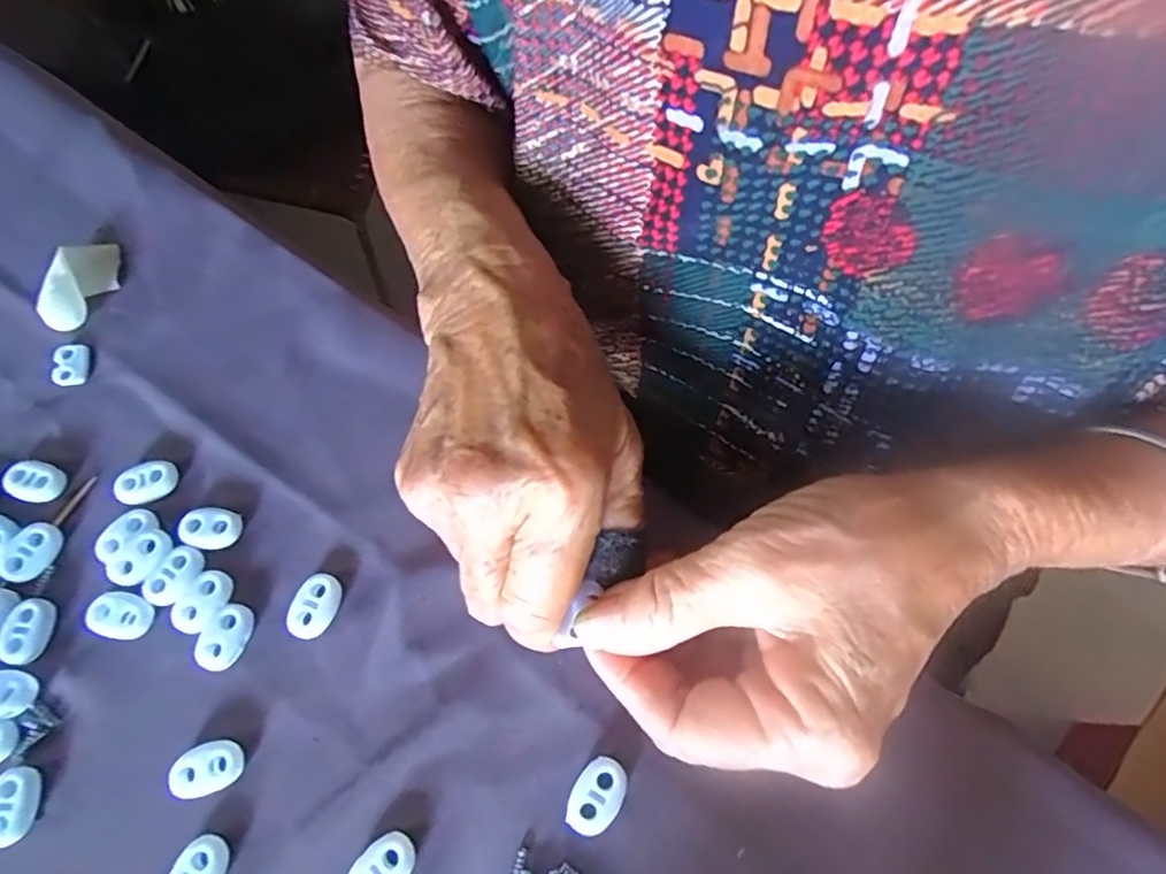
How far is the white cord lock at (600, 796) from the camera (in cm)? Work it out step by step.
Opposite edges: (616, 760), (577, 833)
Physical size ~ 2.6 cm
Size in the image = sqrt((616 - 577)**2 + (833 - 760)**2) = 83 px
Focal length ~ 640 px
Depth = focal length * physical size / size in the image = 640 * 2.6 / 83 = 20.0 cm
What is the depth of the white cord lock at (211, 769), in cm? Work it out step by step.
Opposite edges: (167, 783), (245, 755)
Physical size ~ 2.7 cm
Size in the image = sqrt((245 - 167)**2 + (783 - 755)**2) = 83 px
Depth = focal length * physical size / size in the image = 640 * 2.7 / 83 = 20.8 cm
